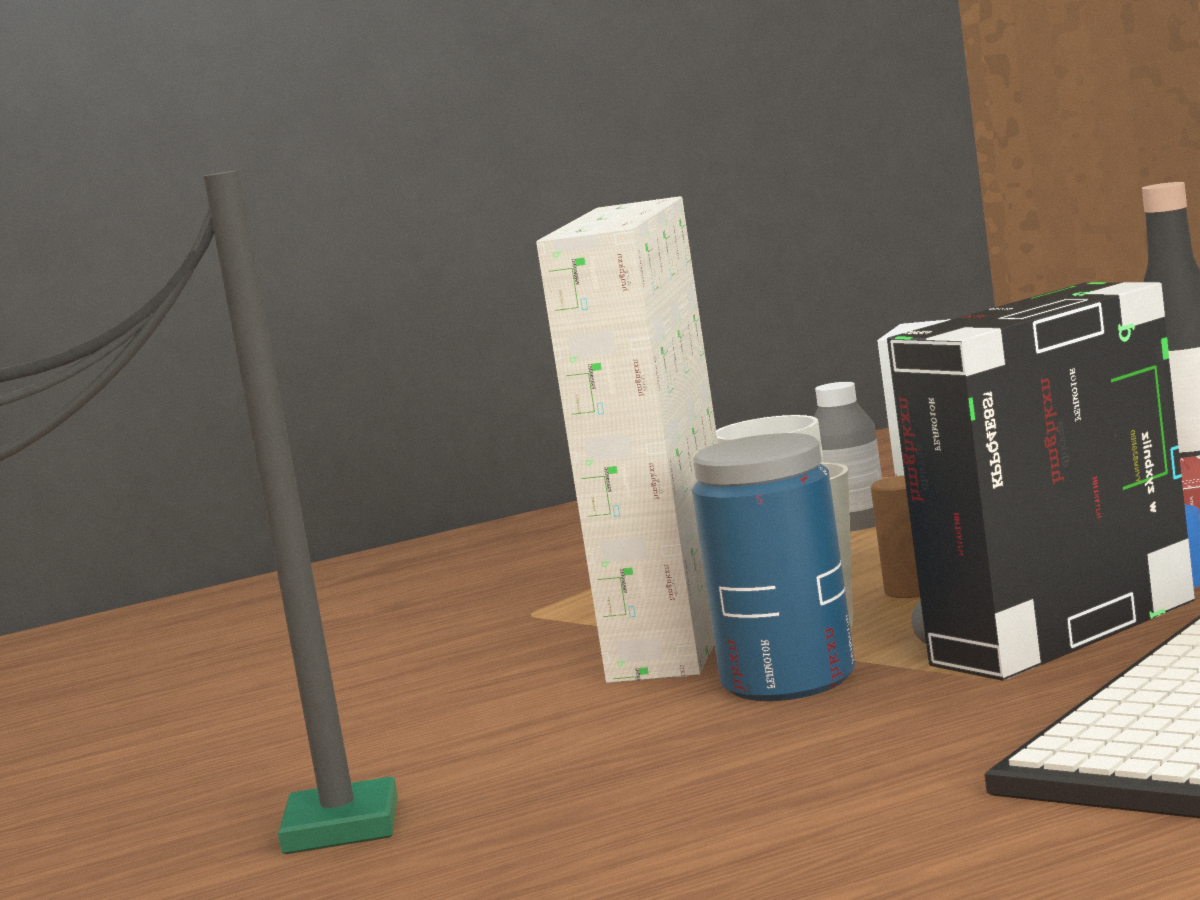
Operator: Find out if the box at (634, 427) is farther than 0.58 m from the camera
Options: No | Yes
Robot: Yes
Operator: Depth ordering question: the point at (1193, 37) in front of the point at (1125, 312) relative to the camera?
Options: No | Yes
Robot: No
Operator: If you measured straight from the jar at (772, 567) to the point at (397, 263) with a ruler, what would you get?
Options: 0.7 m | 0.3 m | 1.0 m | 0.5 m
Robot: 0.7 m
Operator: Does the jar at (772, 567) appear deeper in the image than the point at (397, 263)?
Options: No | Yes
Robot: No
